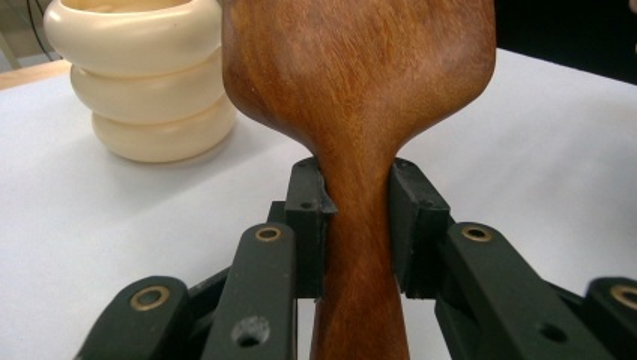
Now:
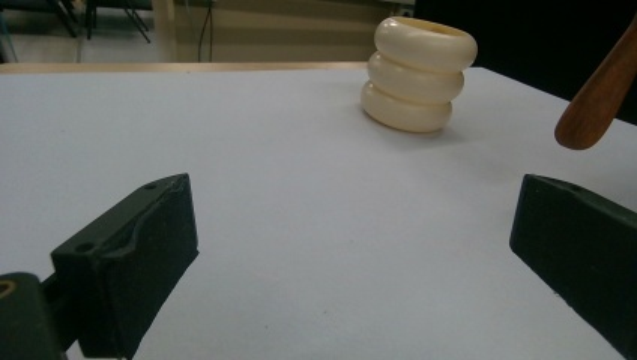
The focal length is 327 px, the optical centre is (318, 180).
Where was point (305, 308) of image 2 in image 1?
out of view
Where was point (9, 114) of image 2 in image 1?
out of view
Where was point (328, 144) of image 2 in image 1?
[2, 239]
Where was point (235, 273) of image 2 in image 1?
out of view
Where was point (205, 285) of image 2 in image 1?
out of view
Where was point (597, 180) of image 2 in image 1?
[433, 167]
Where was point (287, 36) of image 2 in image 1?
out of view
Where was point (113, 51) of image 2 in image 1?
out of view
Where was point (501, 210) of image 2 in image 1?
hidden
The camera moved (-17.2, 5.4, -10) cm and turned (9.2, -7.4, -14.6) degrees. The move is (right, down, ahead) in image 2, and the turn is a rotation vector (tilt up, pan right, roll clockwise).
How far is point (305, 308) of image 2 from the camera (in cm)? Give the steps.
In image 1: out of view, so can't triangulate
Depth ≈ 16.1 cm
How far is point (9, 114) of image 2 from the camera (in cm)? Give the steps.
In image 1: out of view, so can't triangulate
Depth ≈ 26.1 cm
